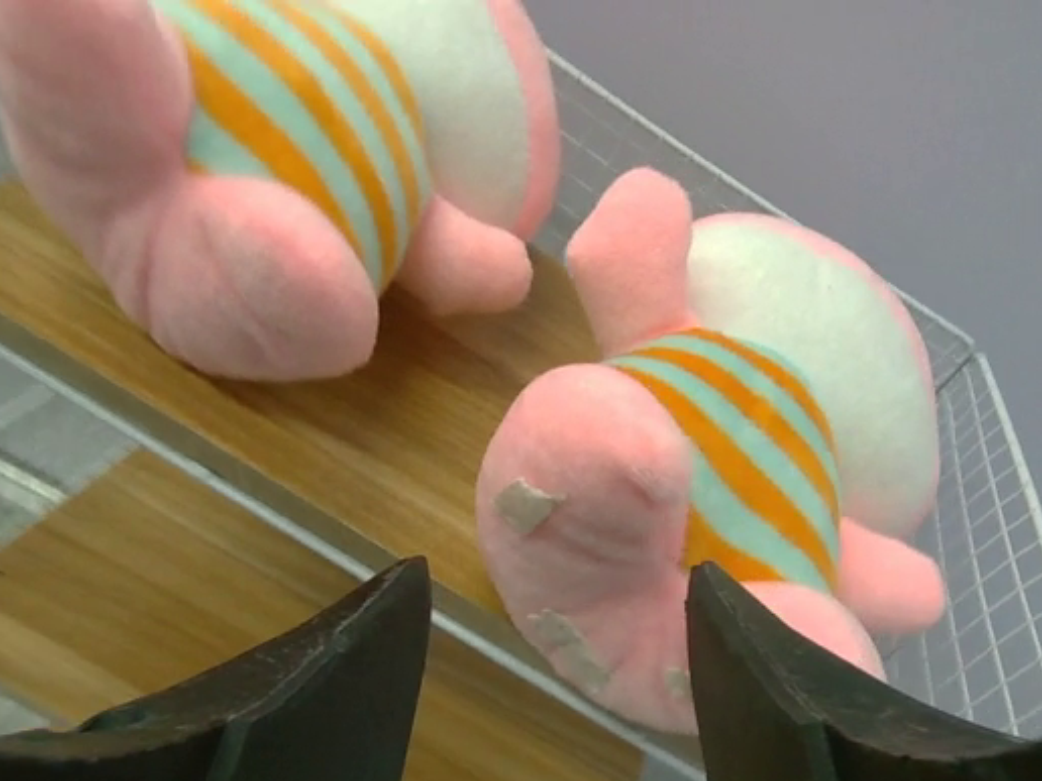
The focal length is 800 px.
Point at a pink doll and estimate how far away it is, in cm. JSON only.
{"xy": [255, 162], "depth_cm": 16.5}
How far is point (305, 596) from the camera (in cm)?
36.5
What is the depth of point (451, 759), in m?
0.343
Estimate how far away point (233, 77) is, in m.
0.166
